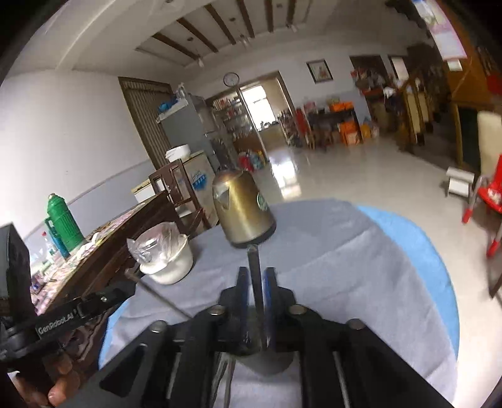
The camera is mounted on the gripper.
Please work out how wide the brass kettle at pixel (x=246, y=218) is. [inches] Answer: The estimated width of the brass kettle at pixel (x=246, y=218) is 5.5 in.
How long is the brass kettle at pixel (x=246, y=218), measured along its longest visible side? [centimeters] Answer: The longest measurement of the brass kettle at pixel (x=246, y=218) is around 22.4 cm.
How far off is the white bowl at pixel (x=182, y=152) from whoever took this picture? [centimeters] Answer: In camera coordinates, the white bowl at pixel (x=182, y=152) has a depth of 213.6 cm.
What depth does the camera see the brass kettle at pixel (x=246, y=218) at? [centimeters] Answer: The brass kettle at pixel (x=246, y=218) appears at a camera distance of 52.3 cm.
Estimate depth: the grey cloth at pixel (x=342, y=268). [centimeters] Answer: In camera coordinates, the grey cloth at pixel (x=342, y=268) has a depth of 35.8 cm.
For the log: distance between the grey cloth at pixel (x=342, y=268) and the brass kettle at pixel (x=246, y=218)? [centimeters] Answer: distance from the grey cloth at pixel (x=342, y=268) to the brass kettle at pixel (x=246, y=218) is roughly 27.9 cm
